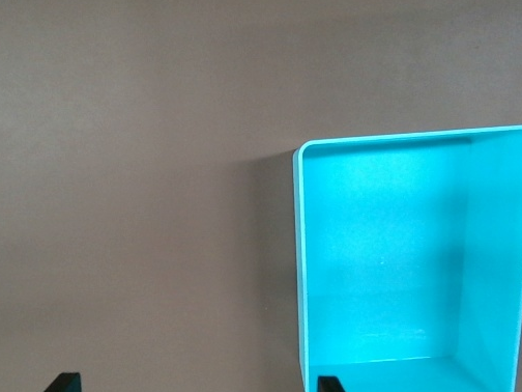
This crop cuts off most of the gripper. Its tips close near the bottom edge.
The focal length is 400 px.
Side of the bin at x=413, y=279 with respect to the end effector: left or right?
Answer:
Right
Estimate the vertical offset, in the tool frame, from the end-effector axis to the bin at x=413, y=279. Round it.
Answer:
Down 4 cm
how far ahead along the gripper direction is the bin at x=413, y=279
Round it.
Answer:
36 cm
